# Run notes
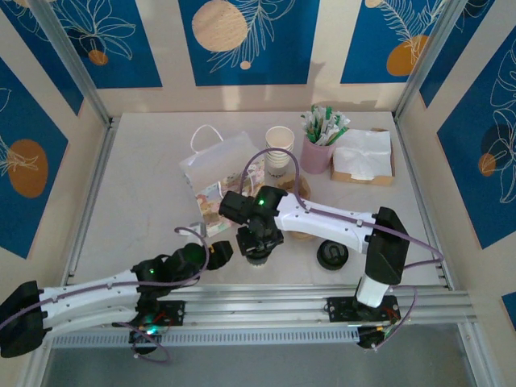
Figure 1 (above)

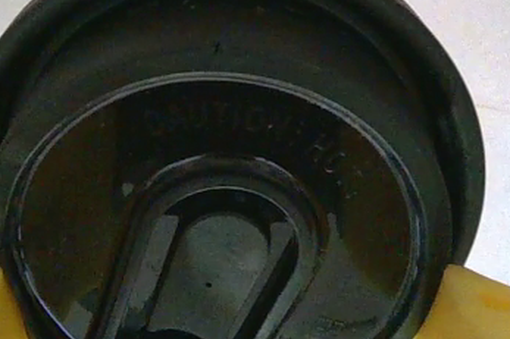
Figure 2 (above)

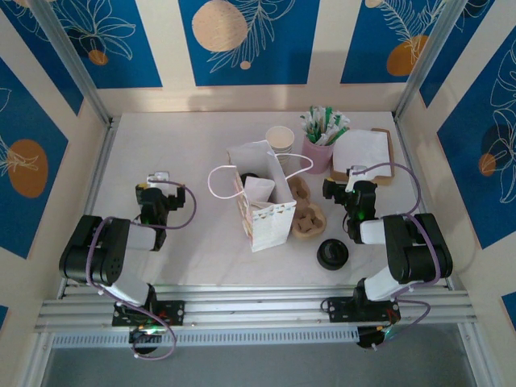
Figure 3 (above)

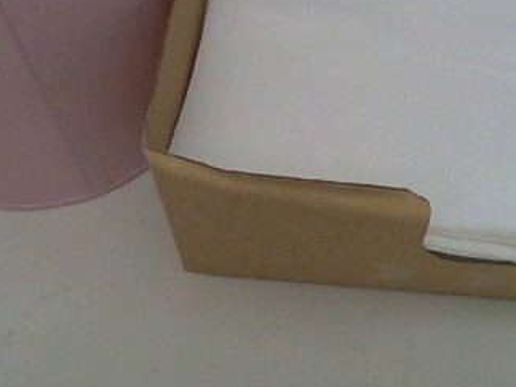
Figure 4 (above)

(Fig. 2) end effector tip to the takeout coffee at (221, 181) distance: 28 millimeters
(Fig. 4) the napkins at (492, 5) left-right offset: Right 66 millimeters
